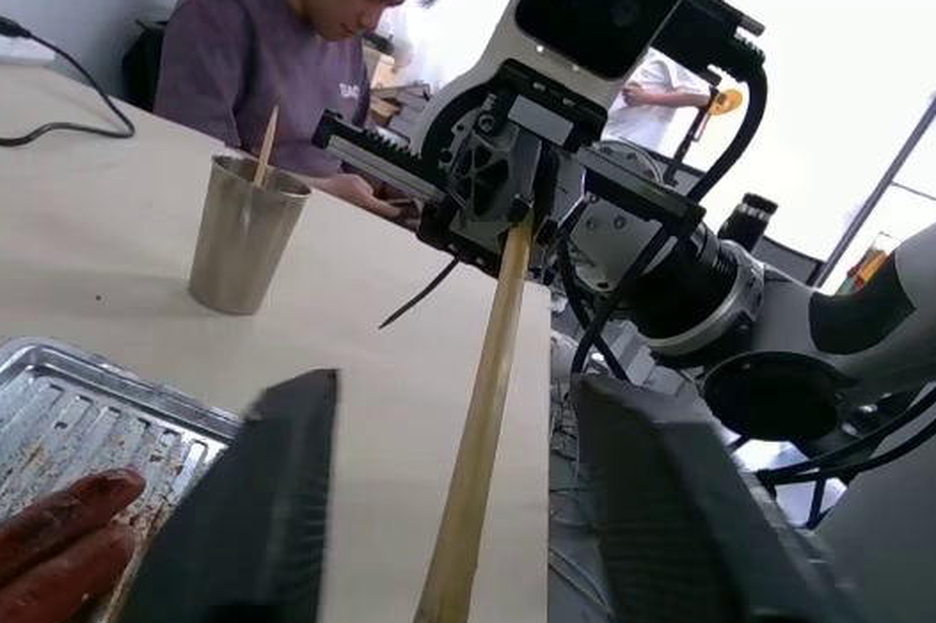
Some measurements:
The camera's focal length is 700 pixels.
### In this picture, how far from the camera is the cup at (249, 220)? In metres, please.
~0.425 m.

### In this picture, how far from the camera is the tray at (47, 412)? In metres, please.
~0.277 m.

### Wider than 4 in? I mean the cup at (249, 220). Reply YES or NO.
NO.

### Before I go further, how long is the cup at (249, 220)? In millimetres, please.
~80 mm.

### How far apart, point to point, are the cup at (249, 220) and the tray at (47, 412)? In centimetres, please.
~18.7 cm.

